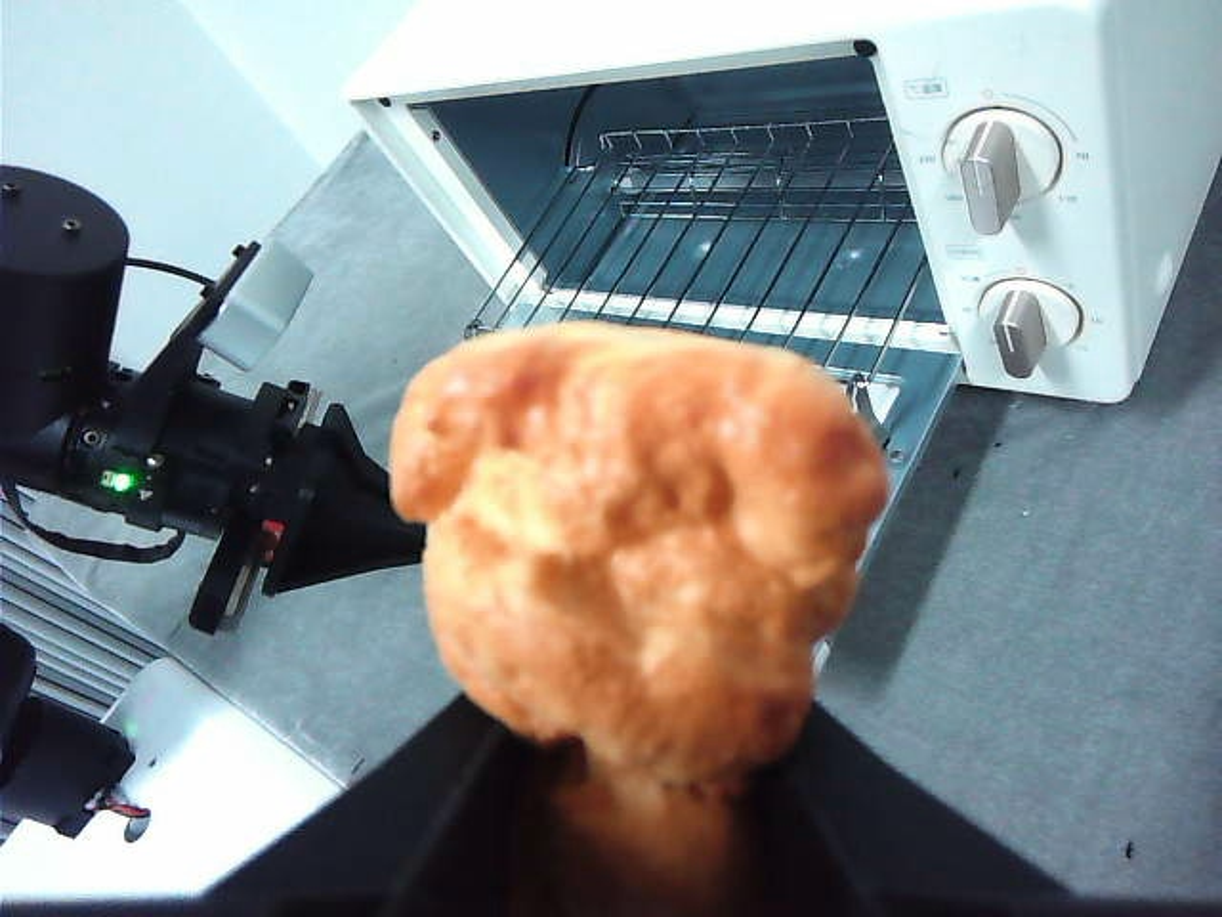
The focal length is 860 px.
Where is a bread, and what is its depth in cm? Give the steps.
Position in the image: (642, 545)
Endpoints: (393, 479), (813, 647)
Apparent size = sqrt((813 - 393)^2 + (647 - 479)^2) = 452 px
True size: about 4.4 cm
Distance = focal length * true size / apparent size = 860 * 4.4 / 452 = 8.4 cm
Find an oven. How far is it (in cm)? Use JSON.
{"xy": [820, 211], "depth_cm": 51.6}
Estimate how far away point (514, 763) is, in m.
0.095
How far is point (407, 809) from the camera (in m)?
0.078
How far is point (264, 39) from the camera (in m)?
1.351
